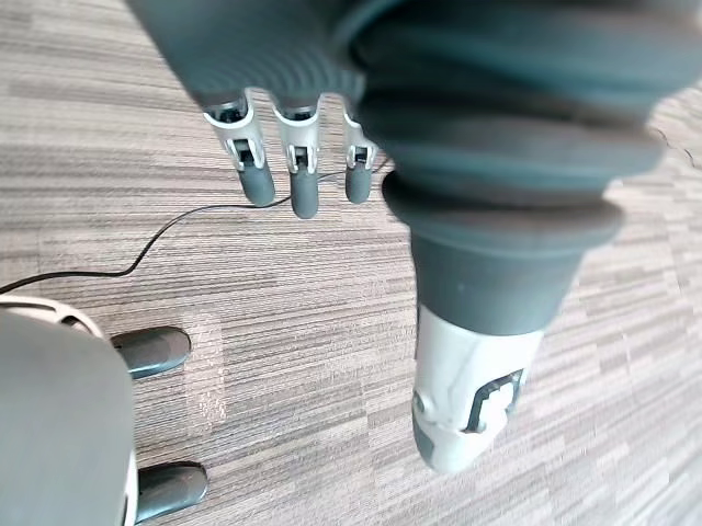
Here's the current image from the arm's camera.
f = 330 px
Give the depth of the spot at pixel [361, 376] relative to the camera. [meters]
It's roughly 0.664 m from the lens.
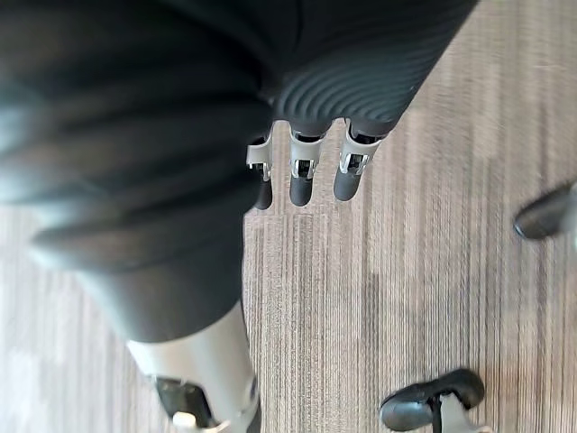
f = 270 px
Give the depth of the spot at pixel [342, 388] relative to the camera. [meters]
It's roughly 0.579 m from the lens.
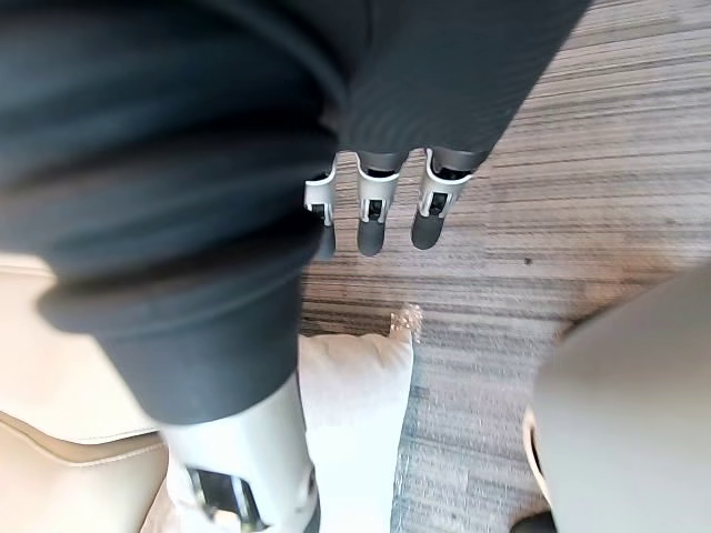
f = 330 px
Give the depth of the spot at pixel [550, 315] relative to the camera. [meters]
It's roughly 0.522 m from the lens.
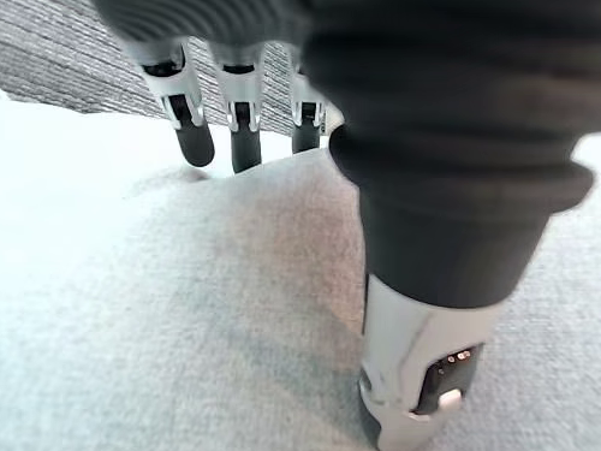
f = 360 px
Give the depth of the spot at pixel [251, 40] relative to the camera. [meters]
It's roughly 0.087 m from the lens.
